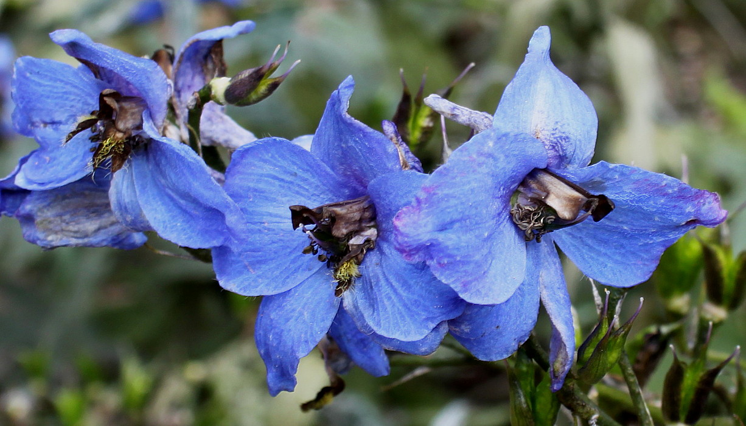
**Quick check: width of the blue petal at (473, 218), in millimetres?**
14 millimetres

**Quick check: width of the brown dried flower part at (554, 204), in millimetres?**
7 millimetres

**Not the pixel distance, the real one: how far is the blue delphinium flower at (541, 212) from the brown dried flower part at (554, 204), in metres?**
0.002 metres

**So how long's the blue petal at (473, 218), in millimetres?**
20 millimetres

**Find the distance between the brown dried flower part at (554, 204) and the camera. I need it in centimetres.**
13.5 centimetres

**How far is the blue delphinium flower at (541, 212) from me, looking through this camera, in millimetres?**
137 millimetres

